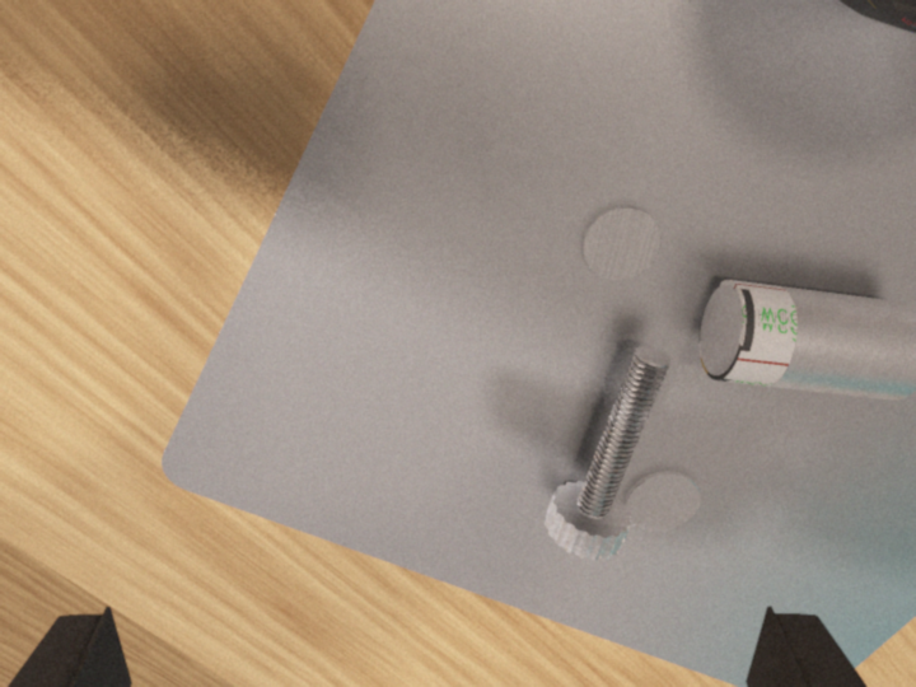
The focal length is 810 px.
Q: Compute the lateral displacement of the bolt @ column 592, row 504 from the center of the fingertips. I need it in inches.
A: Right by 1.7 in.
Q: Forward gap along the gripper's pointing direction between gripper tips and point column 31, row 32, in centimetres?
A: Approx. 10.5 cm.
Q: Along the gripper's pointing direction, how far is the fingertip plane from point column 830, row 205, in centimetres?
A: Approx. 11.3 cm.
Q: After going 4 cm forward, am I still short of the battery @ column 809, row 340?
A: Yes.
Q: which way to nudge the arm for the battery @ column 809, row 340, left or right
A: Right.
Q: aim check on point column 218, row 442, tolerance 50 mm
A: No.
